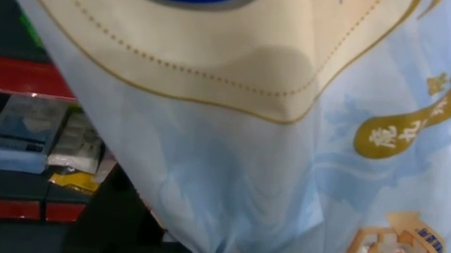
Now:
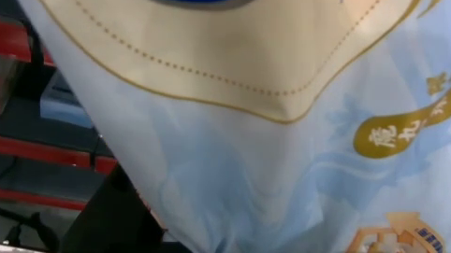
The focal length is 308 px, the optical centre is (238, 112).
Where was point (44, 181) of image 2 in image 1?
out of view
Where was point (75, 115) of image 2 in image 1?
[22, 161]
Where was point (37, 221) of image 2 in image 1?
out of view
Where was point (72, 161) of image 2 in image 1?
[18, 212]
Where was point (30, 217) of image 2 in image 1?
out of view
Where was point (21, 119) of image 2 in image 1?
out of view
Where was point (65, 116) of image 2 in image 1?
[10, 164]
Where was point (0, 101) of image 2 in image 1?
out of view
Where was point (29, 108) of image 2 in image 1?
out of view
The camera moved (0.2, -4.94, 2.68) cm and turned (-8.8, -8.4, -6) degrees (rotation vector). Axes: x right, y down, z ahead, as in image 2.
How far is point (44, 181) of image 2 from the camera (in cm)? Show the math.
Match in image 1: out of view, so can't triangulate
Estimated depth ≈ 99.1 cm
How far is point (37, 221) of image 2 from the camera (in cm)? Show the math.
Match in image 1: out of view, so can't triangulate
Estimated depth ≈ 99.9 cm
